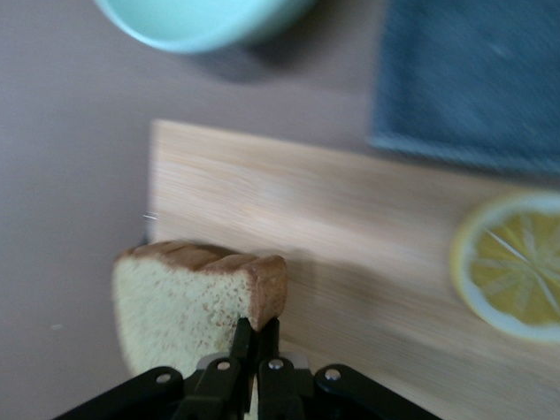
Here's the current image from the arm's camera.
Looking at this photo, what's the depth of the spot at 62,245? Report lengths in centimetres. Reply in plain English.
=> The spot at 62,245 sits 30.8 cm from the camera.
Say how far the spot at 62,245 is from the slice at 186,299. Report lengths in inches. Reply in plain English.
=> The distance from the spot at 62,245 to the slice at 186,299 is 7.8 in.
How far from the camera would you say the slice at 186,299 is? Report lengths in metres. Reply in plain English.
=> In camera coordinates, the slice at 186,299 has a depth of 0.178 m.
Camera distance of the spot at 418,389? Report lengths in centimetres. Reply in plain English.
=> In this image, the depth of the spot at 418,389 is roughly 16.4 cm.
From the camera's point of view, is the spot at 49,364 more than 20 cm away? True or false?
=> True.
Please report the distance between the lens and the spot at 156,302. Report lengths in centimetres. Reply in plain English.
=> The spot at 156,302 has a depth from the camera of 19.3 cm.
